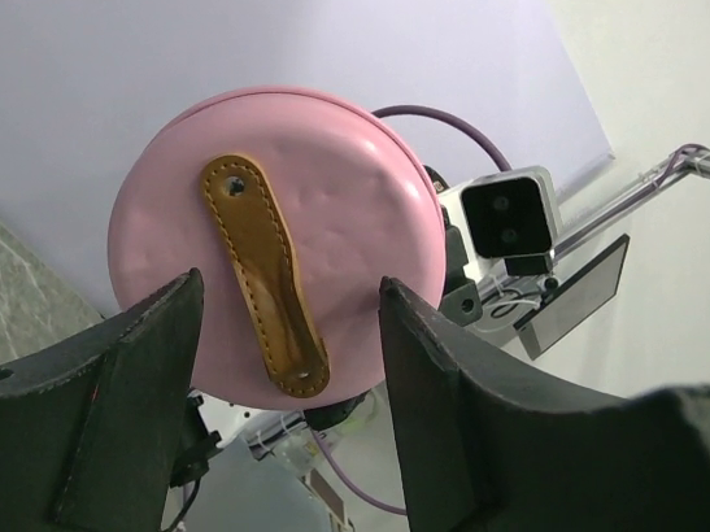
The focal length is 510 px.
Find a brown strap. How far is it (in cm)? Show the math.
Position in the image: (238, 195)
Opposite edges: (225, 156), (311, 394)
Size in the image = √((311 − 225)² + (394 − 156)²) = 253 px
Actual size ≈ 7.9 cm
Distance = focal length × actual size / size in the image = 510 × 7.9 / 253 = 15.9 cm
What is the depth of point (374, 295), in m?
0.16
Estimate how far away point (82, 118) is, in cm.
76.7
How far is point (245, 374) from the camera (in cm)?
17.0
